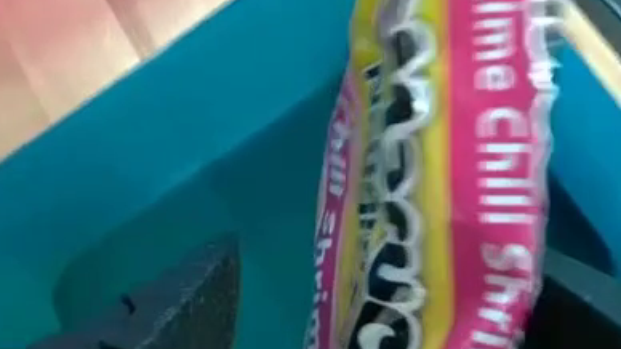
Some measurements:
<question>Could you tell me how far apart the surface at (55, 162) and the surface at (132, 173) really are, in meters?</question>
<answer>Around 0.028 metres.</answer>
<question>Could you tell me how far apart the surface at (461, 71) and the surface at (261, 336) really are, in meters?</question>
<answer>Around 0.131 metres.</answer>
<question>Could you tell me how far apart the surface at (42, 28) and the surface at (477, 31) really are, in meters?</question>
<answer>Around 0.192 metres.</answer>
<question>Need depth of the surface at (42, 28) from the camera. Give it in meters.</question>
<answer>Around 0.209 metres.</answer>
